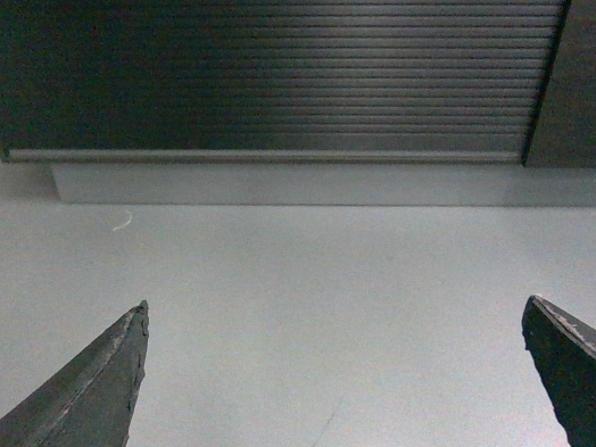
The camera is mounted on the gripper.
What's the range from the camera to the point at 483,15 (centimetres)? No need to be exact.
97 cm
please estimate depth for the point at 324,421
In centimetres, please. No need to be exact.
72 cm
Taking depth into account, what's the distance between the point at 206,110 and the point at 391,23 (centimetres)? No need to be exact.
46 cm
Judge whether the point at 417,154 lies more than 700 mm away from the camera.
yes
